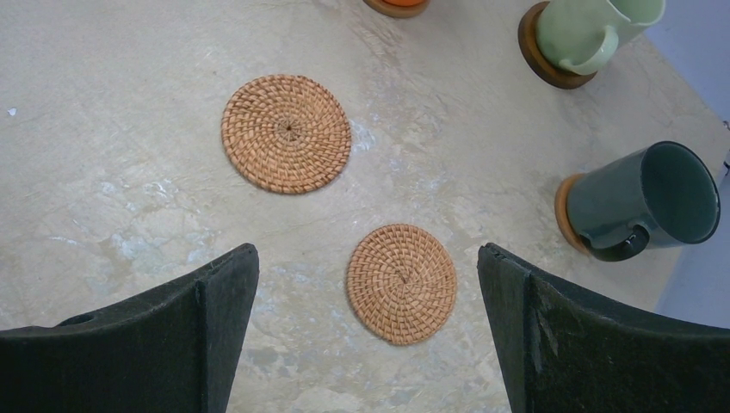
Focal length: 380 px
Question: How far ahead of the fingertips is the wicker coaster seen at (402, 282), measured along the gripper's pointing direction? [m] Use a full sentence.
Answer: The wicker coaster seen at (402, 282) lies ahead of the gripper tips, along the gripper axis, by 0.068 m.

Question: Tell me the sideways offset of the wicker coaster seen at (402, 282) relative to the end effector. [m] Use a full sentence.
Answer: The left/right displacement of the wicker coaster seen at (402, 282) relative to the tool tip is 0.027 m to the right.

